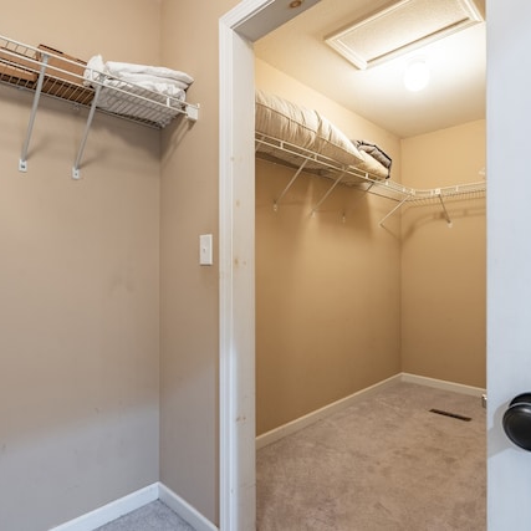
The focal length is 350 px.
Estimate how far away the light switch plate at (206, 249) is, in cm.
142.3
